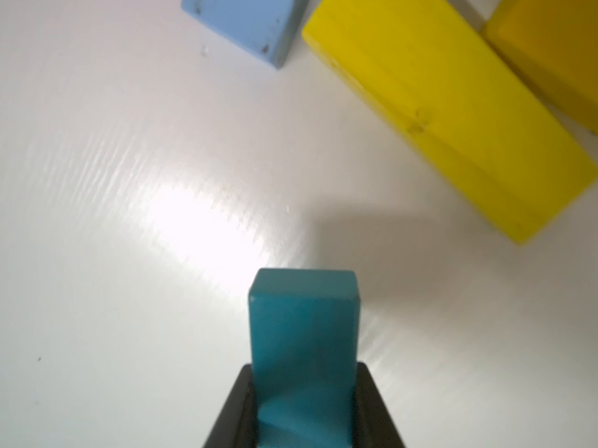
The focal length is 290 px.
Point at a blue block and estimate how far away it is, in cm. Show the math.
Position in the image: (304, 304)
Edges: (252, 365), (355, 370)
Size in pixels = sqrt((355 - 252)^2 + (370 - 365)^2) = 103 px
Physical size ≈ 2.9 cm
Depth = focal length * physical size / size in pixels = 290 * 2.9 / 103 = 8.2 cm
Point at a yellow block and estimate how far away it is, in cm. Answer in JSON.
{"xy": [384, 28], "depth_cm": 7.7}
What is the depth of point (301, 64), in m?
0.090
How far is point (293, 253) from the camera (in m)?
0.109
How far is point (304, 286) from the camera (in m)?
0.079
